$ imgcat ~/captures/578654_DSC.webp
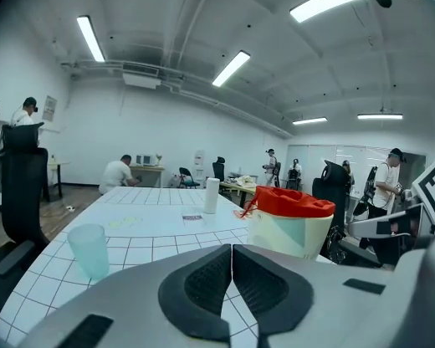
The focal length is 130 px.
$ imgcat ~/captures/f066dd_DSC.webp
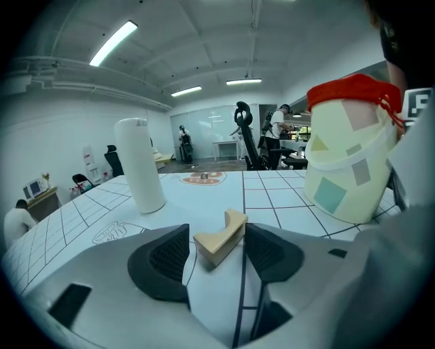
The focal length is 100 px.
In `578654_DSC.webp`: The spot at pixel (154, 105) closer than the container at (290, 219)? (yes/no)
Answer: No.
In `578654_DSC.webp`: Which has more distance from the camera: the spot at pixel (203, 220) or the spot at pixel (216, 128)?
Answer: The spot at pixel (216, 128).
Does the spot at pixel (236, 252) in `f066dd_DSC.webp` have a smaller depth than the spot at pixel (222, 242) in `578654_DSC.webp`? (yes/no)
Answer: Yes.
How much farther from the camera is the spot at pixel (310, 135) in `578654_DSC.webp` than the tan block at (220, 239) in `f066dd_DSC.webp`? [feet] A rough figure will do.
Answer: 14 ft.
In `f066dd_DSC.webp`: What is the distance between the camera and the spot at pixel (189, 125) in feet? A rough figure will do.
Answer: 16 ft.
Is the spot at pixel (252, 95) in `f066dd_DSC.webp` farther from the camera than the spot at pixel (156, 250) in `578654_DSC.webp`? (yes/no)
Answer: Yes.
